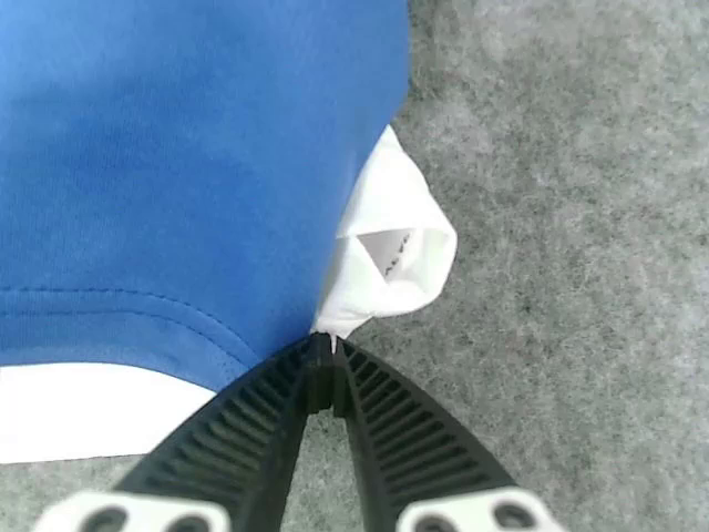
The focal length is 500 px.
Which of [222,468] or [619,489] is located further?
[619,489]

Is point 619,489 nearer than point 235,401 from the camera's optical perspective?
No

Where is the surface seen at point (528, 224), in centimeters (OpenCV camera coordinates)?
(4.6, -1.2, 14.0)

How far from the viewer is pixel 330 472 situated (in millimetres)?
131

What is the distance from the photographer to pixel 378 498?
8.0 cm

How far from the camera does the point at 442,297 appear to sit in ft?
0.451

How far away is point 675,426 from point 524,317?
0.049 meters

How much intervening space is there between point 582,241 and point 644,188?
0.024 metres

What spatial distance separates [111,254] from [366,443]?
79 millimetres

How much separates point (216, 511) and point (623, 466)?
0.109 m

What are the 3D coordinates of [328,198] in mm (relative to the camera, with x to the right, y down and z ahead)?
(-10, -18, 134)

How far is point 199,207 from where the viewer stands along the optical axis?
125mm

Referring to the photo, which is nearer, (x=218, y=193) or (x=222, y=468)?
(x=222, y=468)

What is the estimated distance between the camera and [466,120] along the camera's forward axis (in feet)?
0.468

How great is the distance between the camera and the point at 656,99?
144mm

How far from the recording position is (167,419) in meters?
0.132

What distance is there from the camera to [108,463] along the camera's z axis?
13.1 cm

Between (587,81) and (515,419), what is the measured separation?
0.098m

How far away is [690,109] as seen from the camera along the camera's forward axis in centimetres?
14.4

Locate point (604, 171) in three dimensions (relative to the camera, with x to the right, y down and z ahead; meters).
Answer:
(0.068, -0.027, 0.142)
